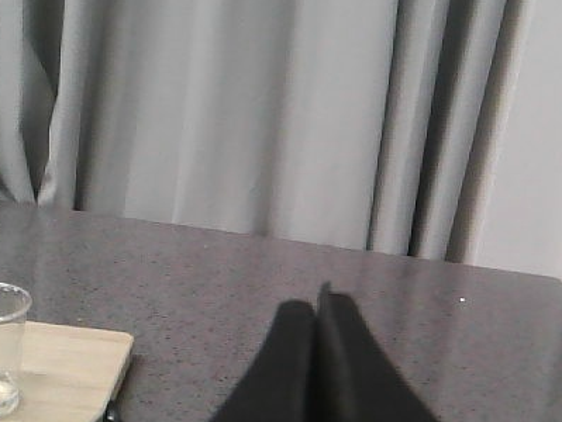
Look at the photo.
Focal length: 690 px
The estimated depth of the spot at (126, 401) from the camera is 0.455 m.
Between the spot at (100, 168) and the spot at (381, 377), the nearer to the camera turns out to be the spot at (381, 377).
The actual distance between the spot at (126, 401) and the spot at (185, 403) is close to 0.037 m.
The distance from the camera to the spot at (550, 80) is 0.781 m.
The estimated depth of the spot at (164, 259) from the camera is 0.702 m.
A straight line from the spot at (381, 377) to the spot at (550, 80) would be 0.775 m long.
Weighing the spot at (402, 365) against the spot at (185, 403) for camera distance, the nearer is the spot at (185, 403).
